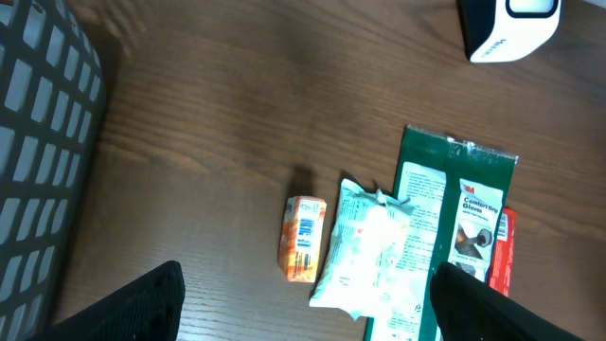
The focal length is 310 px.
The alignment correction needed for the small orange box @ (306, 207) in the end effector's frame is 0.1 in right and 3.1 in down.
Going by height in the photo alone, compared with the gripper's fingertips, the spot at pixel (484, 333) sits lower.
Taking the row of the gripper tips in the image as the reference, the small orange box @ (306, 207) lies above it.
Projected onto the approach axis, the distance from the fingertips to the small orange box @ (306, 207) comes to 6.4 in.
